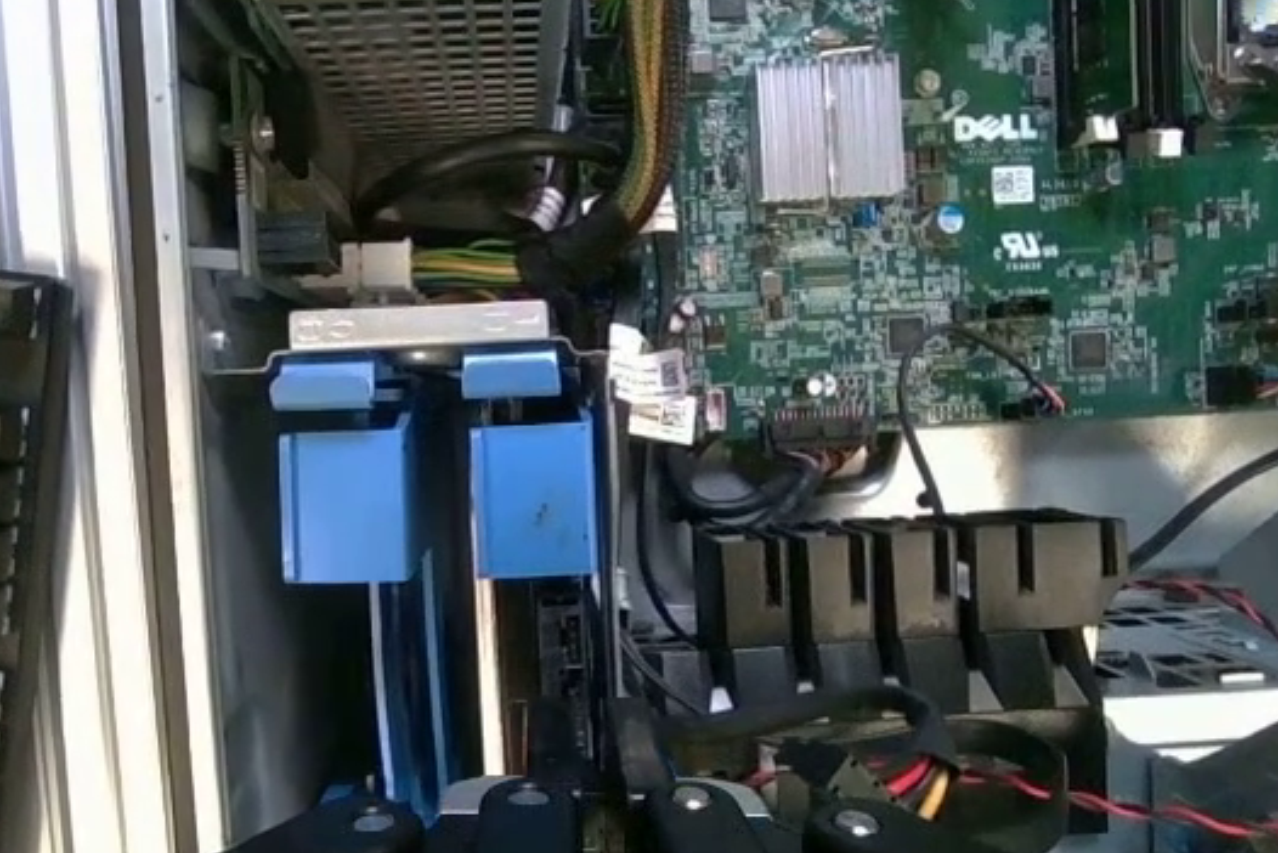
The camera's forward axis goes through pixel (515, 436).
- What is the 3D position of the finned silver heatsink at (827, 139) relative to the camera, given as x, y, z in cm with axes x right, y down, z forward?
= (9.5, -9.1, 29.1)
